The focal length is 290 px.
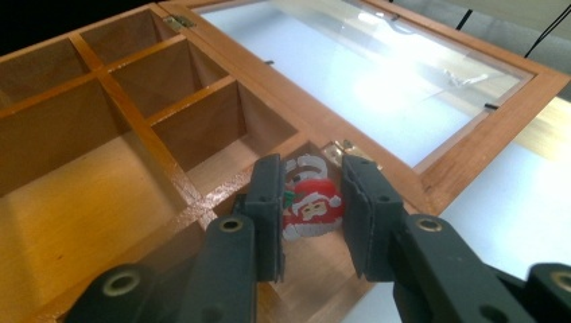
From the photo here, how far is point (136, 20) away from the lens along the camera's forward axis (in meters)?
0.24

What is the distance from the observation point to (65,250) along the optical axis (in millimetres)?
164

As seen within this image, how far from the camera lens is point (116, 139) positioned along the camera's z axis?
214 mm

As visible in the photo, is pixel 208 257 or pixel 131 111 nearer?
pixel 208 257

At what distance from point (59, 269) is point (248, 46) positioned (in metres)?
0.22

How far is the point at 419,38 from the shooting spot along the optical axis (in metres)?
0.25

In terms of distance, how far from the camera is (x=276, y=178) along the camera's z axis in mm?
86

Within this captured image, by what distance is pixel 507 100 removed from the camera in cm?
18.3

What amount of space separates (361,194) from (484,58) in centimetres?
21.7

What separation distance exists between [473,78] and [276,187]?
0.663 ft

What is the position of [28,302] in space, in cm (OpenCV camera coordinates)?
(-13.0, 7.2, 14.8)

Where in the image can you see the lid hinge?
[340,150]

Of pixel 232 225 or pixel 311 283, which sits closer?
pixel 232 225

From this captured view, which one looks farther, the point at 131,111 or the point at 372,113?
the point at 372,113

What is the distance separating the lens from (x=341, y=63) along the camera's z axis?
0.813 ft

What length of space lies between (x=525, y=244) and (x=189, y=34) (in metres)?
0.24

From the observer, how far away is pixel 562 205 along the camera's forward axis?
167 mm

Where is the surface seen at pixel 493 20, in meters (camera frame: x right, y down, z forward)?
(1.154, -0.777, 1.607)
